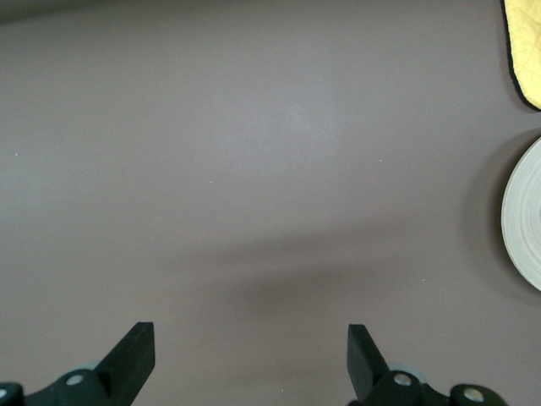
1. Work out how far the spot near (526, 51) is from the camera's viewpoint. Tell me briefly.
Looks like 19.2 inches.
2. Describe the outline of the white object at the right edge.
The visible part of its outline is curved, like part of a circle.
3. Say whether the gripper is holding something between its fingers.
No, there is nothing between the gripper's fingers.
4. Less than 40 inches between the lens and the point at (375, 52)?
yes
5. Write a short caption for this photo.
Gripper above a mostly bare grey surface
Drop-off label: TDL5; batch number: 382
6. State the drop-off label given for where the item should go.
The drop-off label is TDL5.
